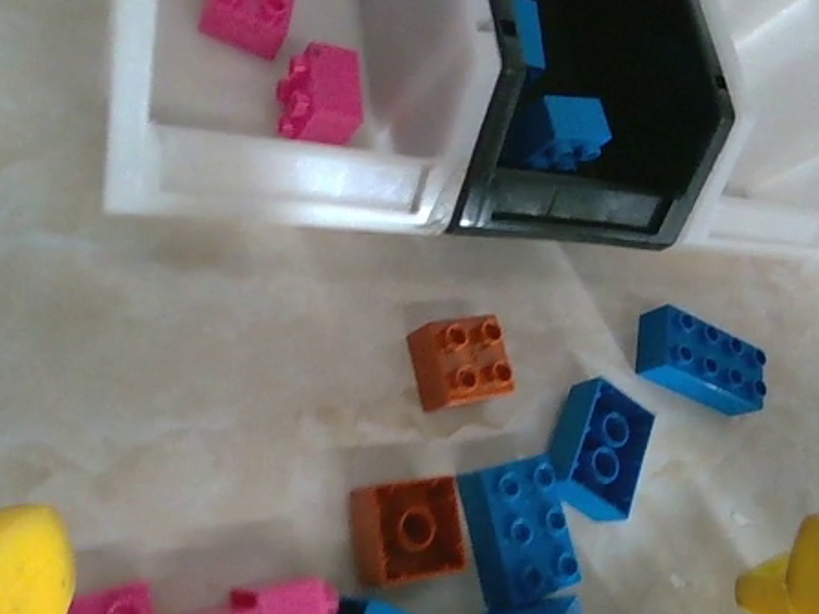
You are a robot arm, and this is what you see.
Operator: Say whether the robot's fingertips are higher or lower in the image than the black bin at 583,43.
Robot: lower
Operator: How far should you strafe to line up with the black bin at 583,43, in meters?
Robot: right: 0.08 m
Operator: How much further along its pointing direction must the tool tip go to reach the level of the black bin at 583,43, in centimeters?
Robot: 32 cm
